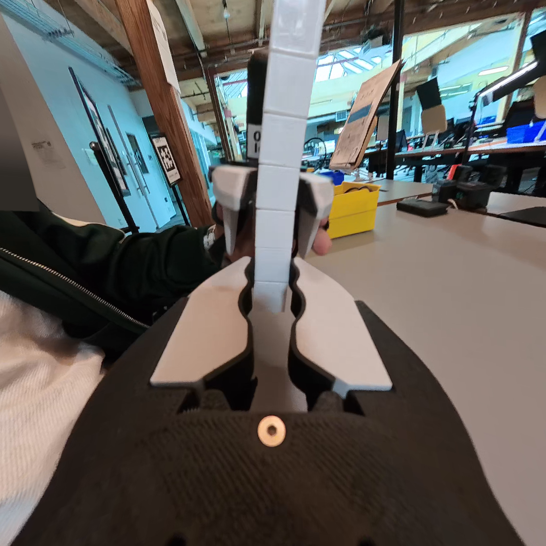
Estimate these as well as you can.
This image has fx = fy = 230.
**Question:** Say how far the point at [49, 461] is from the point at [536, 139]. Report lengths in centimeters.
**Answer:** 241.9cm

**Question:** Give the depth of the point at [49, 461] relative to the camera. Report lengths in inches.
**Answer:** 6.6in

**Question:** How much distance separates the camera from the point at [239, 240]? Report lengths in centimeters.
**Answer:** 21.7cm

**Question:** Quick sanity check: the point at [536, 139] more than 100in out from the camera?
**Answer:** No

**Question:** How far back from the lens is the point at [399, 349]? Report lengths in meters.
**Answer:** 0.075m

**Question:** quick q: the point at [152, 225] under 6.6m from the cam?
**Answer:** Yes

